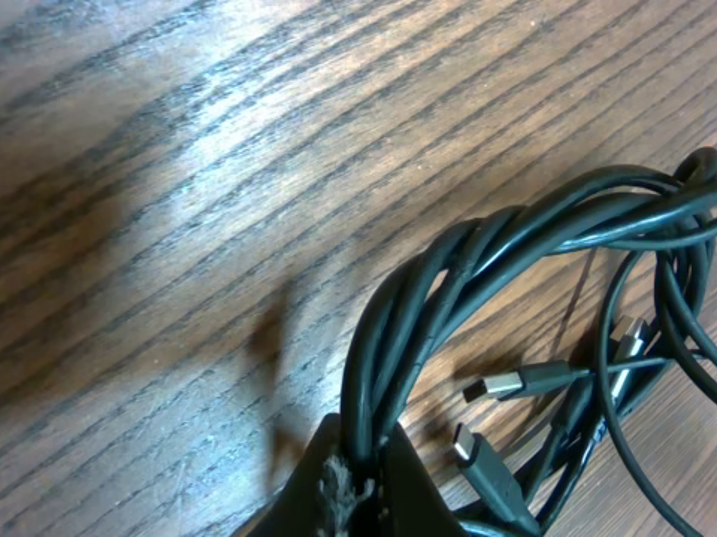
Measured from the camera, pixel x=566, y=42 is 131 mm away.
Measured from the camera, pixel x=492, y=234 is 98 mm away.
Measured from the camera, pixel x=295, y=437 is 121 mm away.
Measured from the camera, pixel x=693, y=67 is 161 mm away.
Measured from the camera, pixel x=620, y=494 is 213 mm away.
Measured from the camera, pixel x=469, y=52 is 117 mm away.
